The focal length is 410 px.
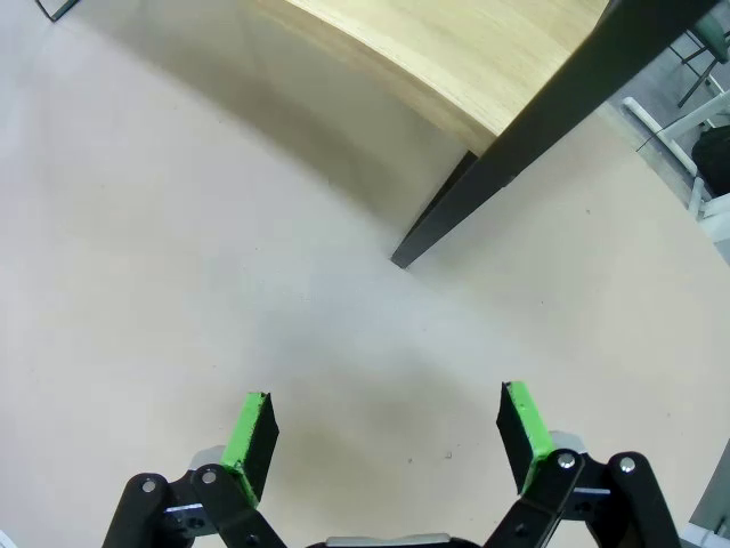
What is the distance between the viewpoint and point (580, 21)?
11.5cm

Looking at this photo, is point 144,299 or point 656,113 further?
point 656,113

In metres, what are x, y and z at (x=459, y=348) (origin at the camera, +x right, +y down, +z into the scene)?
(0.061, 0.043, 0.257)

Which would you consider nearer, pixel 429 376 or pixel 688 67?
pixel 429 376

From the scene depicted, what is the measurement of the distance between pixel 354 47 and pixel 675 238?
340mm

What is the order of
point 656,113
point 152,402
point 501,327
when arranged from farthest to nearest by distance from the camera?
point 656,113 → point 501,327 → point 152,402

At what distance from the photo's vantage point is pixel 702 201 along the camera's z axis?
1.119 meters

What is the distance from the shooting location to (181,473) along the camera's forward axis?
0.734ft

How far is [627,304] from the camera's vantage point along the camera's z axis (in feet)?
0.909

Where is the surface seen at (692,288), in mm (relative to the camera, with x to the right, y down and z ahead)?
(299, 5, 289)

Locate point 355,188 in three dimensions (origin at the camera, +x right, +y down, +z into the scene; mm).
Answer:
(-7, -61, 264)

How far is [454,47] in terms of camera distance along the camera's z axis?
10.6 cm

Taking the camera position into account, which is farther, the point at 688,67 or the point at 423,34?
the point at 688,67

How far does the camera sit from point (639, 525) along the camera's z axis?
0.066 metres

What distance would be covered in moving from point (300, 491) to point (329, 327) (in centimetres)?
10.8

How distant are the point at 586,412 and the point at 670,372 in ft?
0.326

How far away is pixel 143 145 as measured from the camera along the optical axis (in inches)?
9.87

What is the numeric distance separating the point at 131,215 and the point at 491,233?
24.6cm

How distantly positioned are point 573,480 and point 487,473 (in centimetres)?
18.3

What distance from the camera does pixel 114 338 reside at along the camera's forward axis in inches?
9.14

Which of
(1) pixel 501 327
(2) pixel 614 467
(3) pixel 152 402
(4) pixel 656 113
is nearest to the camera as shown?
(2) pixel 614 467

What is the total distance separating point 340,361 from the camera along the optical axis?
0.248 metres

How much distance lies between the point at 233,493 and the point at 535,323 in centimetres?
23.4
